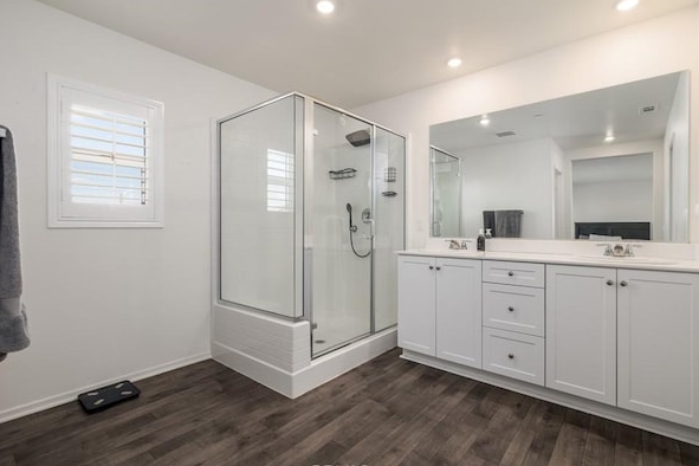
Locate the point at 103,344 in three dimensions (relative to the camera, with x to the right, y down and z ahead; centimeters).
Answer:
(-173, 79, 238)

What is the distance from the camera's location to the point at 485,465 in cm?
161

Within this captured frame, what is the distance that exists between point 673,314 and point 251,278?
8.98 ft

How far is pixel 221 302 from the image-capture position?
9.67ft

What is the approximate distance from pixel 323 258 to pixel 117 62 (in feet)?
6.95

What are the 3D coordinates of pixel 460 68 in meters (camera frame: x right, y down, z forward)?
(0.97, -1.43, 2.87)

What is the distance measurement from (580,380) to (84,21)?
395 centimetres

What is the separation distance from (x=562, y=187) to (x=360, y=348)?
6.68ft

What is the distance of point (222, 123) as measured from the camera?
296cm

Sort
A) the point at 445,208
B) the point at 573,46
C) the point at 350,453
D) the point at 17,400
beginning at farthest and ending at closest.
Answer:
the point at 445,208, the point at 573,46, the point at 17,400, the point at 350,453

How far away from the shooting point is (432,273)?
8.82 ft

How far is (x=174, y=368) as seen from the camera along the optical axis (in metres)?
2.73

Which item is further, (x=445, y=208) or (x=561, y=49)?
(x=445, y=208)

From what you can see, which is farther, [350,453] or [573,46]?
[573,46]

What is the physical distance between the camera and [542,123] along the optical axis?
2.63m

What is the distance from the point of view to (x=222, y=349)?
9.32 ft

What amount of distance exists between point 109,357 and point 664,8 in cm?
436

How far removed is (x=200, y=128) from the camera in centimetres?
291

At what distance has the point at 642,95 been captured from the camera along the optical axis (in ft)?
7.35

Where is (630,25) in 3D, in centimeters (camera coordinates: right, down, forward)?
(191, -140, 222)

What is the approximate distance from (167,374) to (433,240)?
2541 mm

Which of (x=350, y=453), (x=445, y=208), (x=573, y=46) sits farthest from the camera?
(x=445, y=208)

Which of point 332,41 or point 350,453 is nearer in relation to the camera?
point 350,453
